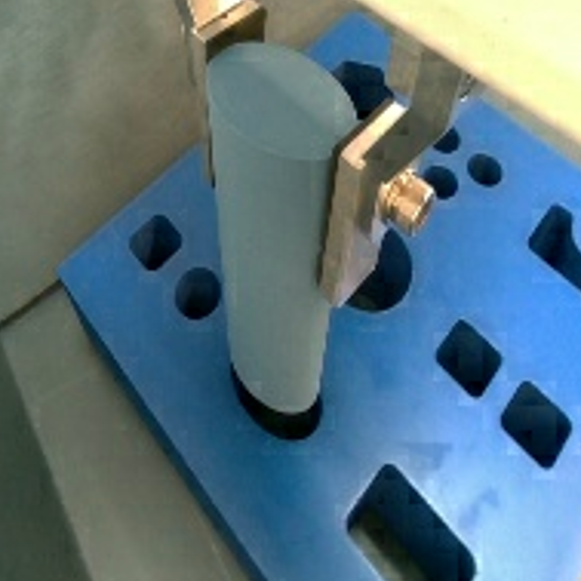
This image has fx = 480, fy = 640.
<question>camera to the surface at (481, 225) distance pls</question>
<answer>25 centimetres</answer>
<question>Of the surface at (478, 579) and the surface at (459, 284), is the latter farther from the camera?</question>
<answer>Yes</answer>
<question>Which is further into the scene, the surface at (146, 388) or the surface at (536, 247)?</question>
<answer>The surface at (536, 247)</answer>
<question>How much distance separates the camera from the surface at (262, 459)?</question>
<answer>19 centimetres</answer>
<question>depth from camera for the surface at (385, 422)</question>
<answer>20 centimetres</answer>
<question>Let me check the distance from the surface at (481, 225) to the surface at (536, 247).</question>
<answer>4 centimetres</answer>
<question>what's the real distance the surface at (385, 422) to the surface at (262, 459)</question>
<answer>5 centimetres</answer>
